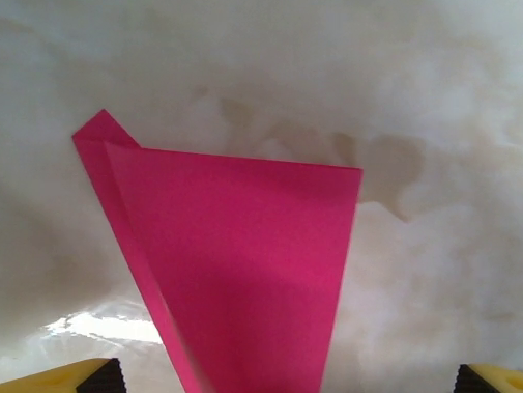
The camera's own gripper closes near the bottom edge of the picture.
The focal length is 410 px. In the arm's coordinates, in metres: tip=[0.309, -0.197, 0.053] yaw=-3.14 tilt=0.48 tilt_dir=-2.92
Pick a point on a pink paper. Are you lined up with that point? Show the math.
Pink paper: pixel (234, 244)
Spot straight below the gripper: (232, 302)
Gap right in the image ≈ 0.002 m
Gap up in the image ≈ 0.019 m
Image right, in the arm's axes = (cos(yaw), sin(yaw)) = (cos(-3.14), sin(-3.14)) = (-1.000, -0.002)
Image up, in the arm's axes = (-sin(yaw), cos(yaw)) = (0.002, -1.000)
Move = gap right × image right + gap up × image up = 0.002 × (-1.000, -0.002) + 0.019 × (0.002, -1.000) = (-0.002, -0.019) m
Goal = tip + move = (0.309, -0.197) + (-0.002, -0.019) = (0.307, -0.216) m
Distance to move = √((-0.002)² + (-0.019)²) = 0.019 m
Lined up (within 0.02 m)? 0.019 < 0.02, so yes
